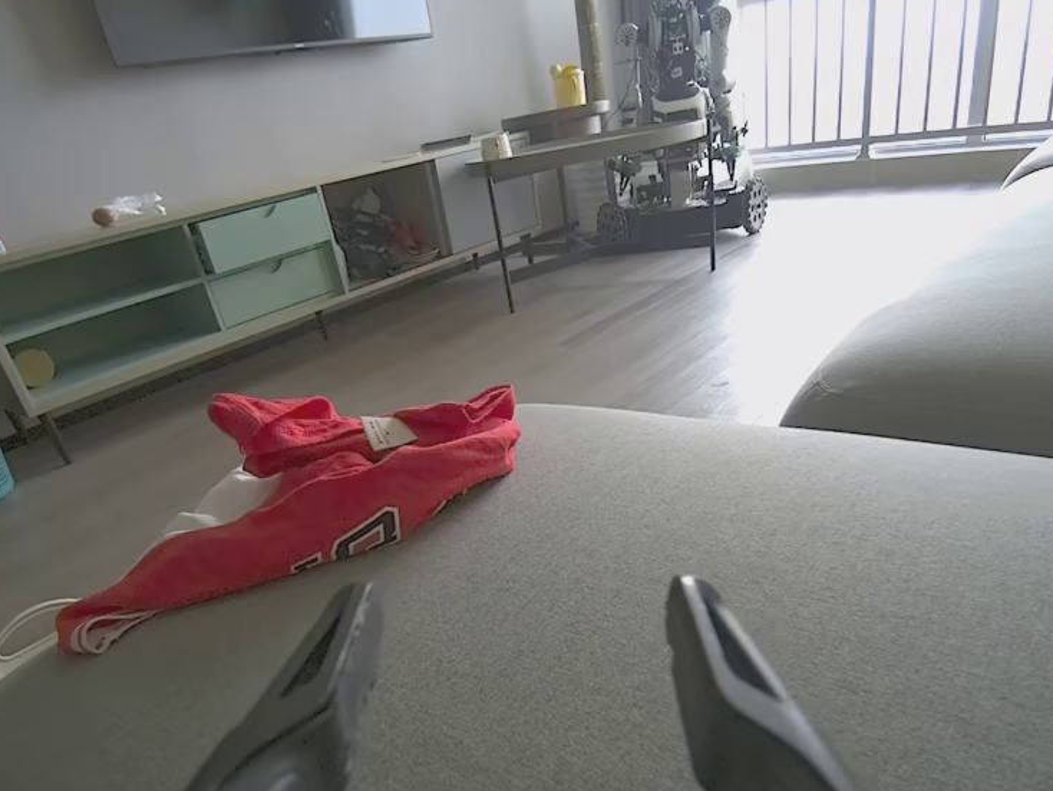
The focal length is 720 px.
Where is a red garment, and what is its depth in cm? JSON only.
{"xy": [355, 498], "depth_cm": 38.2}
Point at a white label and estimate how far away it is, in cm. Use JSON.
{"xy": [386, 434], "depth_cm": 43.2}
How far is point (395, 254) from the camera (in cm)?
249.6
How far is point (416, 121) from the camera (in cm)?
259.6
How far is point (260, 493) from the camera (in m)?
0.441
